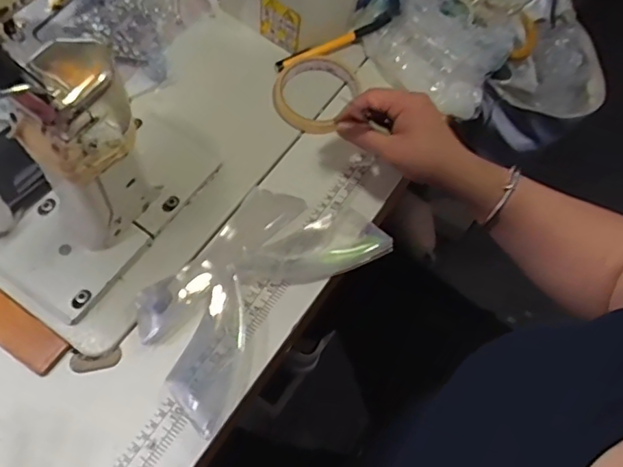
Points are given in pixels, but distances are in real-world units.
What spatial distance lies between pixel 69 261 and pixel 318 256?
0.218 meters

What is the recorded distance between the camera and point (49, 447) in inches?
16.16

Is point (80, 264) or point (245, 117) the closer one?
point (80, 264)

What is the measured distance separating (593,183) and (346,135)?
1358mm

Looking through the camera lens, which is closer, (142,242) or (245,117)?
(142,242)

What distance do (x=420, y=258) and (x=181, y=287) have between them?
15.54 inches

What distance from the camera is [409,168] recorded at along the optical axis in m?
0.467

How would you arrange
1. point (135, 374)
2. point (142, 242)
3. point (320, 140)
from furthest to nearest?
point (320, 140) → point (142, 242) → point (135, 374)

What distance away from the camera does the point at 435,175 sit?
46.6cm

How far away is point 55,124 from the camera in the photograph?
33.6cm

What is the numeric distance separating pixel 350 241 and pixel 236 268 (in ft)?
0.344

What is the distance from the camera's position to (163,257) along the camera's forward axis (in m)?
0.483

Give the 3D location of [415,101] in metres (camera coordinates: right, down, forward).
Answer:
(0.093, -0.119, 0.477)

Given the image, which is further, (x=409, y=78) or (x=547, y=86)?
(x=547, y=86)

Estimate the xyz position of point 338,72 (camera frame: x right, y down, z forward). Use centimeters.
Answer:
(2.9, -17.5, 57.8)

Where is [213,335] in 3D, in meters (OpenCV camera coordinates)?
(-0.081, 0.085, 0.443)

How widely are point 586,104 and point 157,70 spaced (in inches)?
19.64

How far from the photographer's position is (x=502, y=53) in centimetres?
53.8

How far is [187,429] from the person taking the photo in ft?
1.363

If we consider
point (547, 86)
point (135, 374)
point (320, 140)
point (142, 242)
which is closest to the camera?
point (135, 374)

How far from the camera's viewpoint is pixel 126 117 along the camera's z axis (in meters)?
0.391

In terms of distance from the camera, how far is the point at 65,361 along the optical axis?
442mm

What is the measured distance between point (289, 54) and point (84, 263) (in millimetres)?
309
